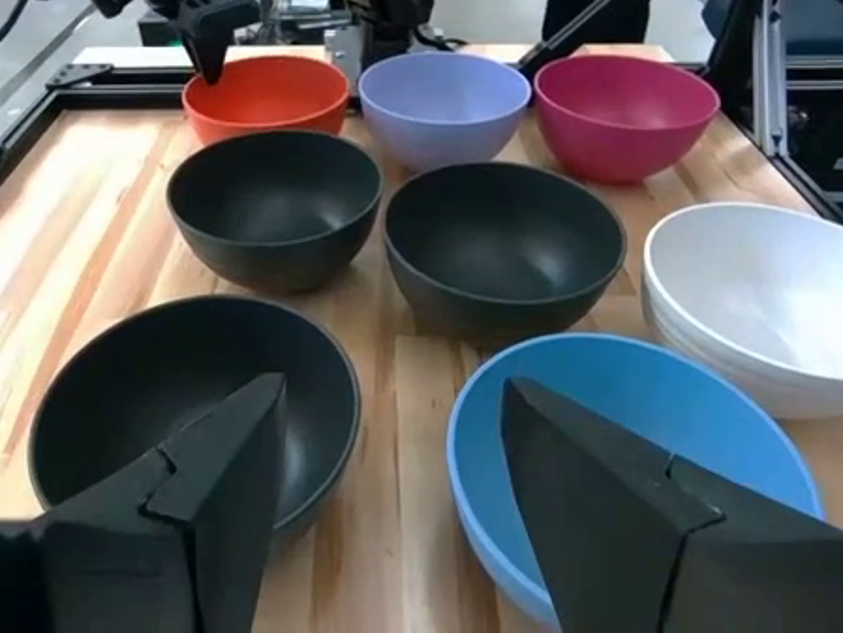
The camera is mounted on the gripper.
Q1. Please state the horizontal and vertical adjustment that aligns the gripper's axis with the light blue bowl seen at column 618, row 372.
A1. Right by 0.128 m, down by 0.086 m.

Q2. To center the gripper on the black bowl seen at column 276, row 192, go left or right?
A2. Left.

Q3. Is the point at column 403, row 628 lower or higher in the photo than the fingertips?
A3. Lower.

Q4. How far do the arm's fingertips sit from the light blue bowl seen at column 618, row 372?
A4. Approx. 0.240 m.

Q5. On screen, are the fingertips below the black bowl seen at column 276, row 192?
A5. Yes.

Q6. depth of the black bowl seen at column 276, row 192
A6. Approx. 0.490 m.

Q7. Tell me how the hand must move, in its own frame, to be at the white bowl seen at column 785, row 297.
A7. Right by 0.271 m, down by 0.076 m, forward by 0.272 m.

